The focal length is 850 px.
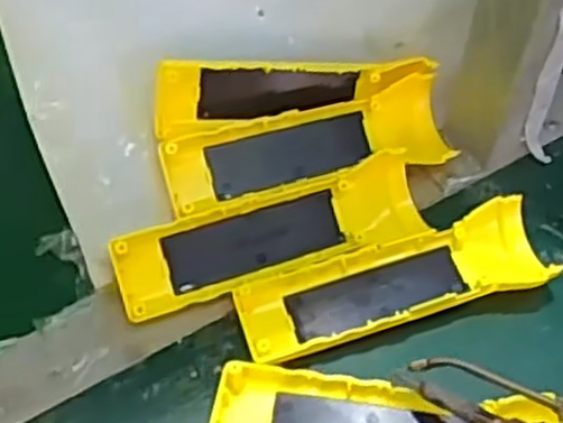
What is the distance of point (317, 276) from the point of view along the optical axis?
1.471 ft

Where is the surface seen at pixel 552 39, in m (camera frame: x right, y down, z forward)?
(0.140, -0.089, 0.426)

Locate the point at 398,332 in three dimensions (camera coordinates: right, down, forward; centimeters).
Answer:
(6.0, 6.1, 43.4)

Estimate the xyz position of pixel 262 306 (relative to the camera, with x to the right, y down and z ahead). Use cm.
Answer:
(-0.9, 4.8, 44.2)

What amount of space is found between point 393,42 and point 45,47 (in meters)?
0.20

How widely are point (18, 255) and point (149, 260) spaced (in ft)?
0.28

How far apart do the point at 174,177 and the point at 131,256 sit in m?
0.05

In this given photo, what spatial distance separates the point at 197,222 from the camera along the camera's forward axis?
442mm

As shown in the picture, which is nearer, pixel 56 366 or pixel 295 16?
pixel 56 366

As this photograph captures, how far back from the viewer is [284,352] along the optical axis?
415 mm

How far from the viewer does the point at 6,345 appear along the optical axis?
43.6 centimetres

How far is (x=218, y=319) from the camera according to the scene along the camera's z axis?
1.429ft

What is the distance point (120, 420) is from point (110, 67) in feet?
0.60

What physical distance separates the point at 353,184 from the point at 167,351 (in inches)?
5.19

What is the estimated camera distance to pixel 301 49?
0.52 metres

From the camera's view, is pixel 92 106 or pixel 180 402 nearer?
pixel 180 402

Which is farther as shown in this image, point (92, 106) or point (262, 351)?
point (92, 106)

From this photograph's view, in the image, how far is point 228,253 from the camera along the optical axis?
0.45 m

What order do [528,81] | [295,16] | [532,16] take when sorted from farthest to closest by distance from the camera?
[295,16] > [528,81] > [532,16]

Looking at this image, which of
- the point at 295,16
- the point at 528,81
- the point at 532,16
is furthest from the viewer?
the point at 295,16

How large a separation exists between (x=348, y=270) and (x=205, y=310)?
7.5 cm

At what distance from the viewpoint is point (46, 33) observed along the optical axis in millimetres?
436

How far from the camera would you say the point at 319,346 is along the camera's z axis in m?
0.42
